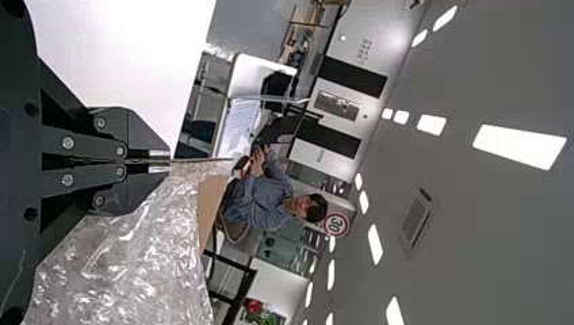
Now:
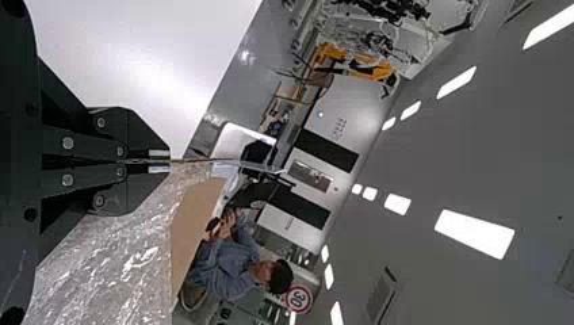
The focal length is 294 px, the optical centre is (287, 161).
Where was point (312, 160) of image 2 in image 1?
[337, 89]
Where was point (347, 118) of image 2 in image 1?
[372, 38]
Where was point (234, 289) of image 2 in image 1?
[273, 221]
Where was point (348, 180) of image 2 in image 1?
[378, 106]
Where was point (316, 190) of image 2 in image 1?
[344, 119]
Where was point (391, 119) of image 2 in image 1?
[422, 33]
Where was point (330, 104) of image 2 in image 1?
[353, 24]
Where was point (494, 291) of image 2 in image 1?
[538, 203]
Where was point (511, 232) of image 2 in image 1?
[562, 140]
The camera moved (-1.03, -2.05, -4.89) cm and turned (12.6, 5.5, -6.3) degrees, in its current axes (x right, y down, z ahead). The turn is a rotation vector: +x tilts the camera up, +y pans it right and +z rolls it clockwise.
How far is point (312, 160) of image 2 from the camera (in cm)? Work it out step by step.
Match in image 1: (337, 89)
Lens distortion: small
With the camera's turn undone = (337, 89) rotated by (-12.6, -5.5, 6.3) degrees = (311, 160)
Shift in x = 311 - 312 = -1 px, too small to triangulate
Depth ≈ 824.0 cm
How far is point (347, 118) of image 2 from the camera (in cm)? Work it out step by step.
Match in image 1: (372, 38)
Lens distortion: small
With the camera's turn undone = (372, 38) rotated by (-12.6, -5.5, 6.3) degrees = (346, 118)
Shift in x = 346 - 347 = -1 px, too small to triangulate
Depth ≈ 819.2 cm
